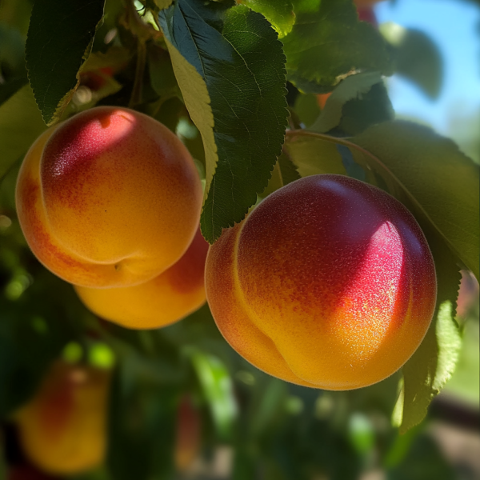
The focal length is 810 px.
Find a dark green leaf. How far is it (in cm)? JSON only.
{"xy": [432, 346], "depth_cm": 25.5}
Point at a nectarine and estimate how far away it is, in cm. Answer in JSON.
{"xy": [324, 283], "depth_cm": 22.6}
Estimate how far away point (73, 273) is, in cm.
26.8
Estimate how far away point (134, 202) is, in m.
0.24
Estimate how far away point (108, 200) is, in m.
0.24
